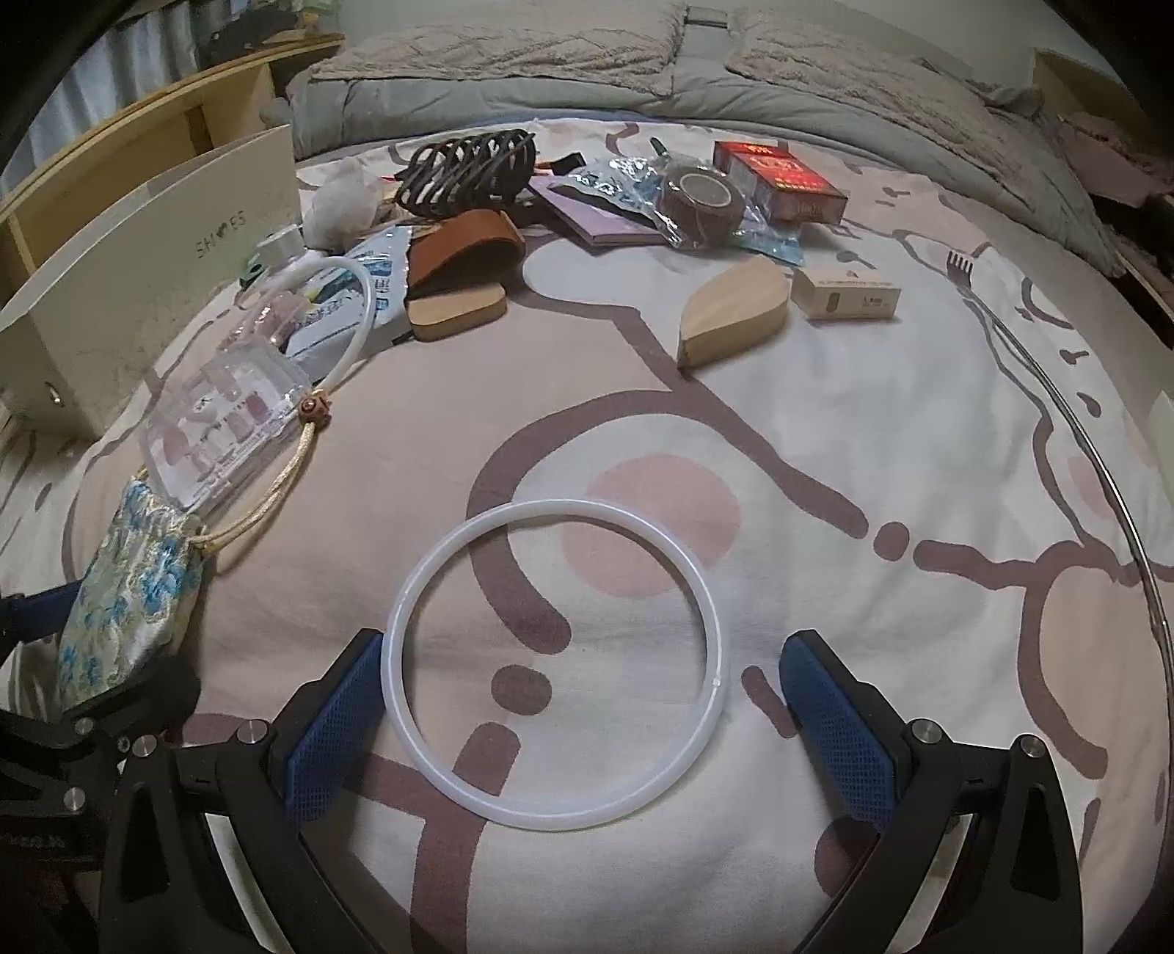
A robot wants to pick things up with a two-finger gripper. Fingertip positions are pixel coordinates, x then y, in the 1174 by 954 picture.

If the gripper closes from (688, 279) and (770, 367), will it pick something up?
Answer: Yes

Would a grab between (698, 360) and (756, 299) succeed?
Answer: No

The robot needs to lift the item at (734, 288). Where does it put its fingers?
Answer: [[685, 290], [802, 345]]

